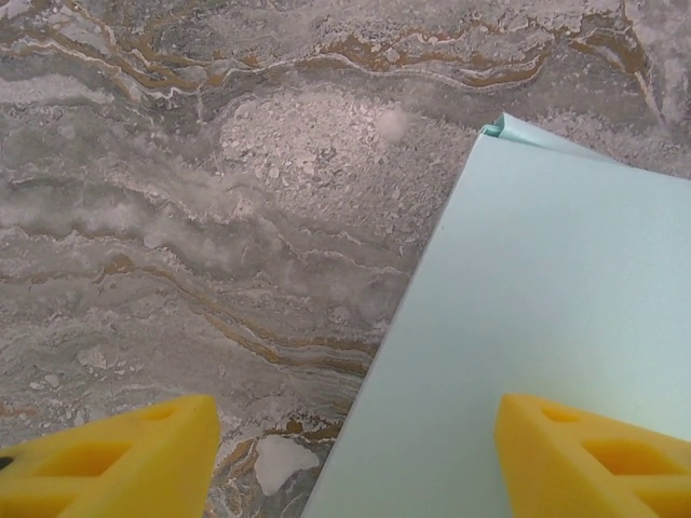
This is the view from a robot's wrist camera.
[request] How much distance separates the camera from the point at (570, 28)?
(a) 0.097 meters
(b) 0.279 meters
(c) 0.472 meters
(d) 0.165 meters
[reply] d
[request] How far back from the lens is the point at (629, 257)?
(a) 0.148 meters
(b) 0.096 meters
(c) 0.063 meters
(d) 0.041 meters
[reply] b
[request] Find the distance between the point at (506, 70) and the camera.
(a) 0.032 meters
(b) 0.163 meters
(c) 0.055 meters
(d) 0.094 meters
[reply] b
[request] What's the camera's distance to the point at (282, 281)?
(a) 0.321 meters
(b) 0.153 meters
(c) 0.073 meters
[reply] b
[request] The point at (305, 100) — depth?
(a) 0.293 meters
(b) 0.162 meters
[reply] b
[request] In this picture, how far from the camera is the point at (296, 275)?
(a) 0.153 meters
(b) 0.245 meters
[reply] a
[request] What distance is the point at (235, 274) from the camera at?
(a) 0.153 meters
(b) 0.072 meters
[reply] a
